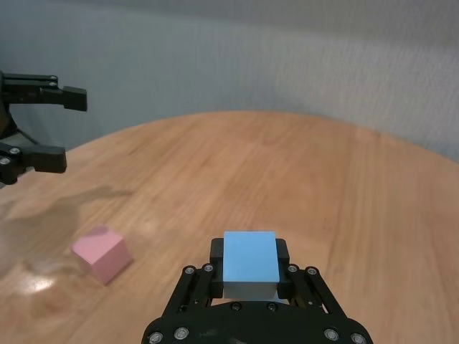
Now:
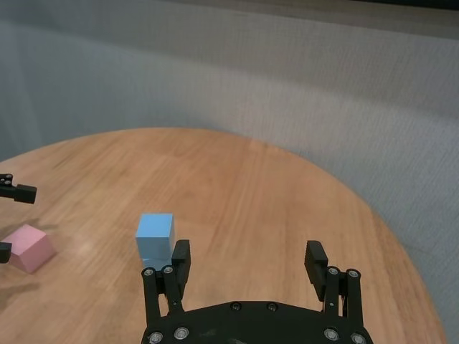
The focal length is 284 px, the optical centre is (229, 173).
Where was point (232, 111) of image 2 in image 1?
[333, 91]
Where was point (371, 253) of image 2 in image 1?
out of view
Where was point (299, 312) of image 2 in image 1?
on the gripper
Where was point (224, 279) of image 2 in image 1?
hidden
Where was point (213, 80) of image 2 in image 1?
[311, 52]
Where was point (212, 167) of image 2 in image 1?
[312, 160]
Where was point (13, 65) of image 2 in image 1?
[92, 50]
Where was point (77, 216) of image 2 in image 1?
[156, 214]
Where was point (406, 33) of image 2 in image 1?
out of view
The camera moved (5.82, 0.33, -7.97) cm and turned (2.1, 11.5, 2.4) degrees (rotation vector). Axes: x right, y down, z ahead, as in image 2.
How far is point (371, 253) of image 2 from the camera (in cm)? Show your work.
Same point in image 1: out of view, so can't triangulate
Depth ≈ 32.5 cm
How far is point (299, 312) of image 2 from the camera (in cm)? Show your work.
Same point in image 1: it moves with the camera, so can't triangulate
Depth ≈ 11.0 cm
